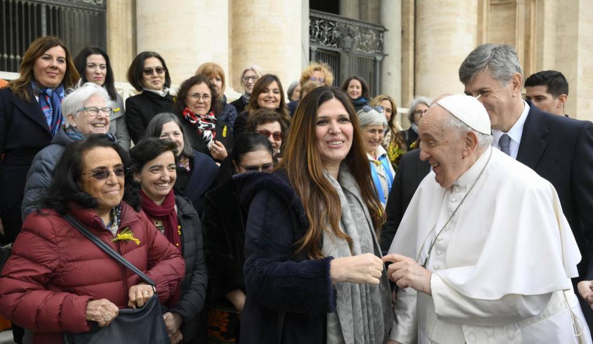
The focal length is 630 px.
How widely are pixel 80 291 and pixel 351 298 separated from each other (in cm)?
134

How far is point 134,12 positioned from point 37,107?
5.95 metres

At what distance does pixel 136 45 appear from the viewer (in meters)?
10.1

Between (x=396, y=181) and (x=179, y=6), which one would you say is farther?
(x=179, y=6)

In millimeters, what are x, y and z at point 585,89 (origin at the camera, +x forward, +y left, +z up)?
(17438, -7949, 2275)

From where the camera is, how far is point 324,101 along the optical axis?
279cm

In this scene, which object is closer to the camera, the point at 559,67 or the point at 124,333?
the point at 124,333

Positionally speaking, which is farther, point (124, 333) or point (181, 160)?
point (181, 160)

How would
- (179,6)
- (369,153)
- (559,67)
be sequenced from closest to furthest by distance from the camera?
(369,153) < (179,6) < (559,67)

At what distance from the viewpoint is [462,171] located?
269cm

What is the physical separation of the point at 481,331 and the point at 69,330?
6.10ft

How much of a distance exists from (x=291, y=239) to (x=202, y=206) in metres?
2.16

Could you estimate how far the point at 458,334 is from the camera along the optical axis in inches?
103

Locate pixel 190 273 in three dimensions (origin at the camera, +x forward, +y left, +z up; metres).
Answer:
(3.99, 0.67, -0.64)

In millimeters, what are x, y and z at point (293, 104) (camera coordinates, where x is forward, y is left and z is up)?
(7047, 33, 756)

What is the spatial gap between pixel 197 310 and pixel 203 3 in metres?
5.93

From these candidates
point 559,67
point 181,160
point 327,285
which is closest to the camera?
point 327,285

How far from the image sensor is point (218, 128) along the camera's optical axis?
5.72 m

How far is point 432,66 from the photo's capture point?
45.8 feet

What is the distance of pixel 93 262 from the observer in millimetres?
3115

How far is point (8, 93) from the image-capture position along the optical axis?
457cm

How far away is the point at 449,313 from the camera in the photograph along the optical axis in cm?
253

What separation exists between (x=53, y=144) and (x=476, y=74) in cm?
260
